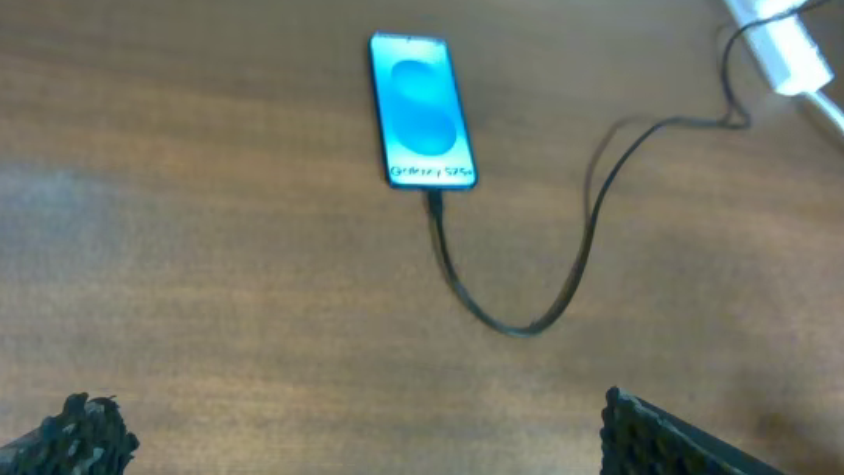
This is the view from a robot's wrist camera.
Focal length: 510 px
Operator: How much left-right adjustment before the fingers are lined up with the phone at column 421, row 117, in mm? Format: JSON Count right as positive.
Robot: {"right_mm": 44}
